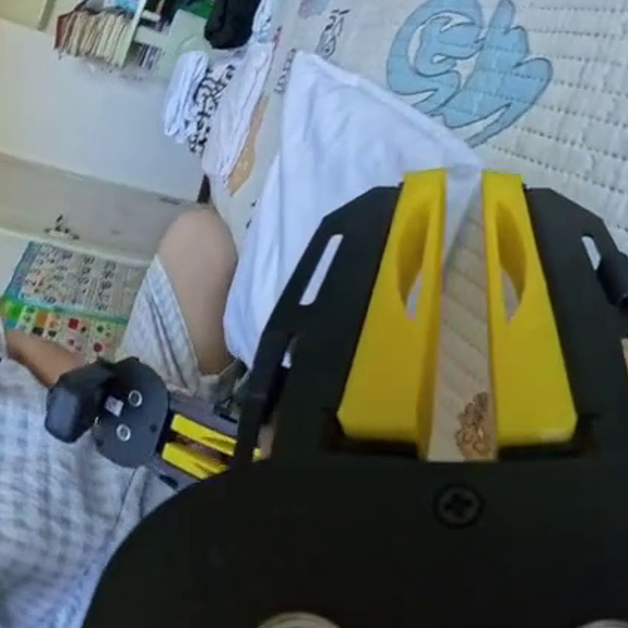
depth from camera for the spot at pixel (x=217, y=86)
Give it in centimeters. ~68.2 cm.
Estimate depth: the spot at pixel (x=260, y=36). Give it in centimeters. ~63.4 cm.
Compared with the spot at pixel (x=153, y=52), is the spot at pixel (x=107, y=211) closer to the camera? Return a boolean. False
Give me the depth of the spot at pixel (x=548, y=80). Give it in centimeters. ~13.8 cm.
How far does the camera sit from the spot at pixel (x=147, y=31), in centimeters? ~184.1 cm.
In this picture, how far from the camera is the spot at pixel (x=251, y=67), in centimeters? ~56.9 cm.
